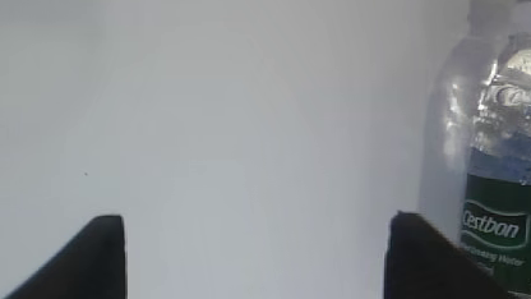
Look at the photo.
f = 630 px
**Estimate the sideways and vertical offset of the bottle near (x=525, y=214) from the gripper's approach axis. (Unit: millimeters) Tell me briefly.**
You'd move 136 millimeters right and 95 millimeters down.

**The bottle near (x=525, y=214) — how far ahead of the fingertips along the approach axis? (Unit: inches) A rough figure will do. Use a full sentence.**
In the pointing direction, the distance still to close between the jaws and the bottle near (x=525, y=214) is 7 inches.

